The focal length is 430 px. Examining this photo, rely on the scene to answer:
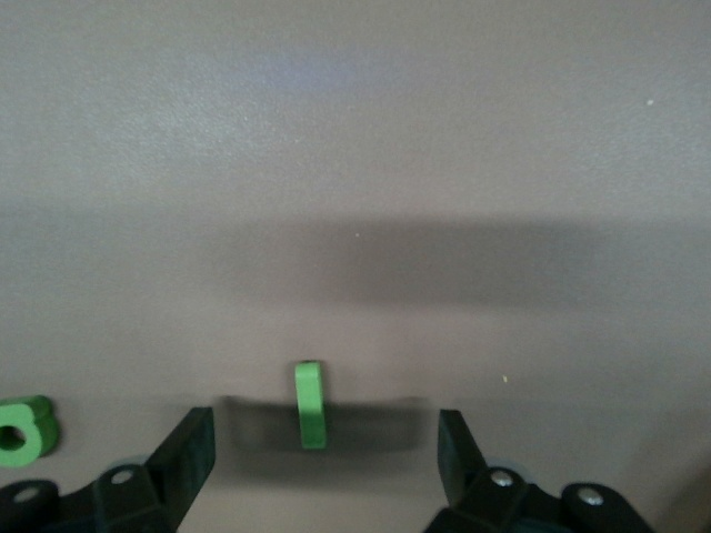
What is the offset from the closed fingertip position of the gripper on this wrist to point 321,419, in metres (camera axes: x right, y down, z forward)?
(-0.002, -0.006, -0.012)

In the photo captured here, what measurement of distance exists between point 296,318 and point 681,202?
139 mm

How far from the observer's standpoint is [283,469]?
16.4 cm

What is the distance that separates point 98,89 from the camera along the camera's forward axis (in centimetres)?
14.0

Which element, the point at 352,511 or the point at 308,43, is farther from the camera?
the point at 352,511

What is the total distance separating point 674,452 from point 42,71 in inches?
10.31

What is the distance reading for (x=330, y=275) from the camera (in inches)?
5.93

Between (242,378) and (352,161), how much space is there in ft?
0.286

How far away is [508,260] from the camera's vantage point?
5.88 inches

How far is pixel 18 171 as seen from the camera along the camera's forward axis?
0.476 ft

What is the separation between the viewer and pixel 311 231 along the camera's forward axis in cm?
14.8

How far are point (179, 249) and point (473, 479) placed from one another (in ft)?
0.386

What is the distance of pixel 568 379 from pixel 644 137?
0.088 m

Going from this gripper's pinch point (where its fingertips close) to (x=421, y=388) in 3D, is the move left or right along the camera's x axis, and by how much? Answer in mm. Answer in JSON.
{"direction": "right", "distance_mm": 34}

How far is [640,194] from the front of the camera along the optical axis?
14.5cm

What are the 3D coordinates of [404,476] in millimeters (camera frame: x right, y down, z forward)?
(18, 80, 164)

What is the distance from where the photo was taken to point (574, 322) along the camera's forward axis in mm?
153

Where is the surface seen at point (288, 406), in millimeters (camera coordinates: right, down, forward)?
(-26, 52, 159)

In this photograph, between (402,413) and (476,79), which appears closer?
(476,79)

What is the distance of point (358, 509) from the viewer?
6.56 inches

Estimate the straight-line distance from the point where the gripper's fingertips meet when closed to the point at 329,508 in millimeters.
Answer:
34

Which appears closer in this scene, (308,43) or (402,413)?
(308,43)

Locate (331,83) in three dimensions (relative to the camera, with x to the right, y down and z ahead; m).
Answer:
(-0.009, -0.060, 0.140)

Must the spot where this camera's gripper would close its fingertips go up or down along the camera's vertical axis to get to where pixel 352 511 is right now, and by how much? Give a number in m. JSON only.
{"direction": "down", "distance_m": 0.035}

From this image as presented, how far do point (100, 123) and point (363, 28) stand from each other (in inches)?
3.65
